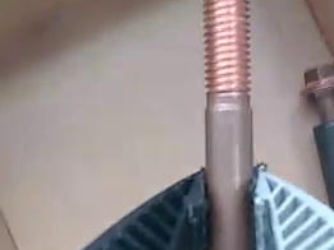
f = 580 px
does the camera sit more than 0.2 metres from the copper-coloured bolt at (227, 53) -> Nope
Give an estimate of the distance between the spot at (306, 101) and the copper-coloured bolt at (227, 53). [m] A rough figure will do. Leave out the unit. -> 0.12
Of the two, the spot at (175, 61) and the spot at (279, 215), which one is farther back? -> spot at (175, 61)
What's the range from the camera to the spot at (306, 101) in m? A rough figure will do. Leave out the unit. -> 0.23
